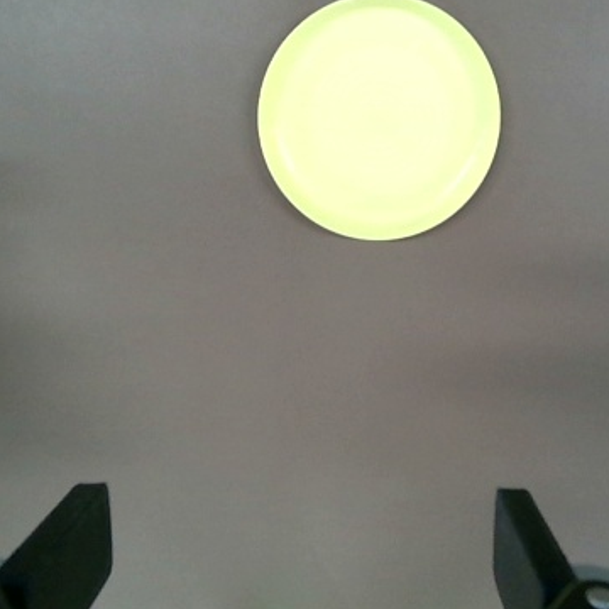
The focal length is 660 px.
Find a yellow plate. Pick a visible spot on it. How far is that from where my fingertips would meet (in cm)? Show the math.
Where the fingertips would meet: at (309, 504), depth ≈ 16.4 cm
Yellow plate: at (379, 93), depth ≈ 50.4 cm
Forward = object depth - fingertip depth = 50.4 - 16.4 = 34.0 cm
Right of the fingertips ≈ 3.2 cm
Down from the fingertips ≈ -19.3 cm
Distance = √(forward² + right² + down²) = √(34.0² + 3.2² + (-19.3)²) = 39.2 cm
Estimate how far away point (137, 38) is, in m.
0.502
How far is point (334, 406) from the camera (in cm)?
57.2
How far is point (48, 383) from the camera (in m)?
0.572
